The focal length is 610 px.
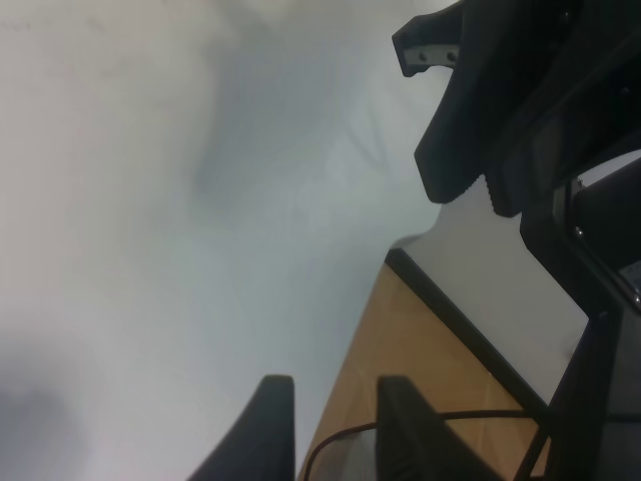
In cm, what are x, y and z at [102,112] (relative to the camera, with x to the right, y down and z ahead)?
(-9.0, -5.3, 24.6)

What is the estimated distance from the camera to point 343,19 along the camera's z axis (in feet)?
1.399

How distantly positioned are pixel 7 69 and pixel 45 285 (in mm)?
84

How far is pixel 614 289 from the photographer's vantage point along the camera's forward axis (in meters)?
0.431

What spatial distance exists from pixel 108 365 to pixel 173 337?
28 mm

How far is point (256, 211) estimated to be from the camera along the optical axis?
11.21 inches

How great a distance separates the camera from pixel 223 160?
0.283 metres

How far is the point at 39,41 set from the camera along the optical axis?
239 mm

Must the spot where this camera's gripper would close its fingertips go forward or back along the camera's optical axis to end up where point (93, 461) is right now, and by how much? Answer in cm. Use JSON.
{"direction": "forward", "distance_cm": 6.8}

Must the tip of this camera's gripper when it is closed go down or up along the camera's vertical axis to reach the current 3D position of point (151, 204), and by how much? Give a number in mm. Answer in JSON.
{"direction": "up", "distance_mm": 46}

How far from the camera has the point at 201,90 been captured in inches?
11.53

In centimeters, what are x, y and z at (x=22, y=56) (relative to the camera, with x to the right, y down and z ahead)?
(-11.4, -7.1, 23.1)

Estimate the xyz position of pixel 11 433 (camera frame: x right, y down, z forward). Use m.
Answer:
(-0.092, 0.055, 0.179)

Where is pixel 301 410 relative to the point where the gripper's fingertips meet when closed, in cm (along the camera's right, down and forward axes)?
(-1.3, 4.0, 13.4)

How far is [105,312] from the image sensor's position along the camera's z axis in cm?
21.3

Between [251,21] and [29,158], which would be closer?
[29,158]

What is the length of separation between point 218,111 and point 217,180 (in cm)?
4.1

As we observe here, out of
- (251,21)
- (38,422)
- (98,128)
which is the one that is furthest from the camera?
(251,21)

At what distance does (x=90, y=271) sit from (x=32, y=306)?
0.024 metres

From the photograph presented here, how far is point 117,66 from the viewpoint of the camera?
0.262 meters

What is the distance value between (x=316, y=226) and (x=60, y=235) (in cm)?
13.2

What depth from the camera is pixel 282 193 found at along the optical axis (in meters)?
0.303

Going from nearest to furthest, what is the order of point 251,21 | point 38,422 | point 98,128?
point 38,422
point 98,128
point 251,21

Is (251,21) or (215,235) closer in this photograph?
(215,235)

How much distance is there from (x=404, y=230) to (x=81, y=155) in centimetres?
19.6

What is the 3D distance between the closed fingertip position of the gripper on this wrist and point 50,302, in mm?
122
